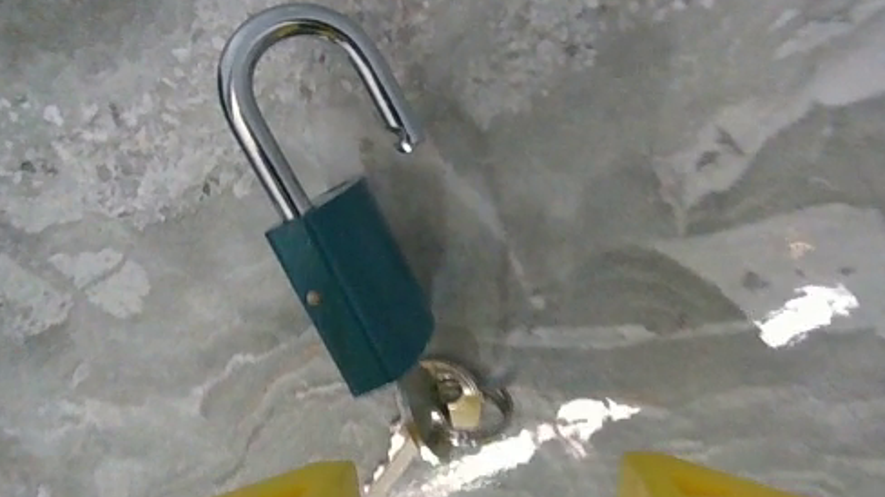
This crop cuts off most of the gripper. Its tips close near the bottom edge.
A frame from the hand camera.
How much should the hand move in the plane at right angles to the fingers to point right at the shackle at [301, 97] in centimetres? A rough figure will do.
Needs 3 centimetres left and 4 centimetres up to point at the shackle at [301, 97].

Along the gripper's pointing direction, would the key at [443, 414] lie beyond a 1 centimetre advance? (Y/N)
Y.

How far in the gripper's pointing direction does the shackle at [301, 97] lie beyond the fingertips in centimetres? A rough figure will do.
Close to 3 centimetres.

